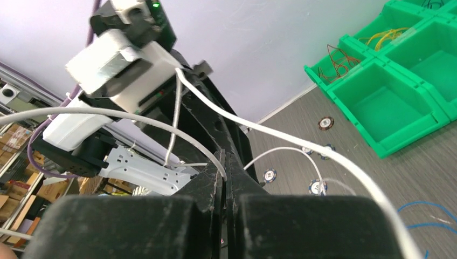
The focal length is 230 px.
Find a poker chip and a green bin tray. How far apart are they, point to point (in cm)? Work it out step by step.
Poker chip: pixel (326, 122), depth ≈ 58.4 cm
Green bin tray: pixel (394, 113), depth ≈ 48.0 cm
Gap in the image plane ≈ 10.1 cm
Depth gap = 58.4 - 48.0 = 10.4 cm
Distance = √(gap in the image plane² + depth gap²) = √(10.1² + 10.4²) = 14.5 cm
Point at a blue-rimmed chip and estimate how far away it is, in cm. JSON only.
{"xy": [313, 188], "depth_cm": 50.8}
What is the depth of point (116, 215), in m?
0.03
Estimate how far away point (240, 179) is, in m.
0.10
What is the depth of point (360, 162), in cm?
47.4
